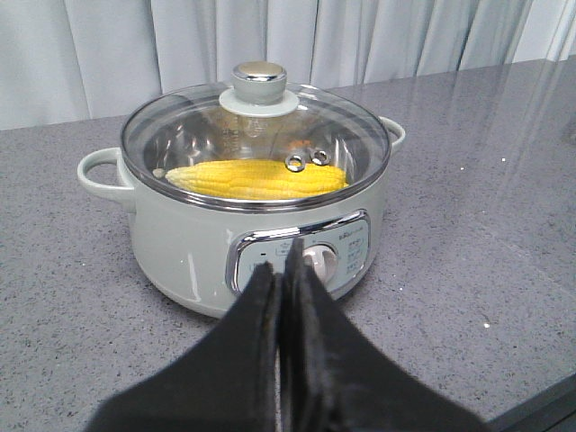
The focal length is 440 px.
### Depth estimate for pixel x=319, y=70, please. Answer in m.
0.854 metres

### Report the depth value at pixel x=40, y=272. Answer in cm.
43.2 centimetres

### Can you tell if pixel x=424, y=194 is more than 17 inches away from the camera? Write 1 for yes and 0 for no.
1

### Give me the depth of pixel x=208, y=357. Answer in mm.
72 millimetres

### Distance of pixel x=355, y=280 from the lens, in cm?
38.6 centimetres

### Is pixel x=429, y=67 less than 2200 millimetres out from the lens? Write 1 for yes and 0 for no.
1

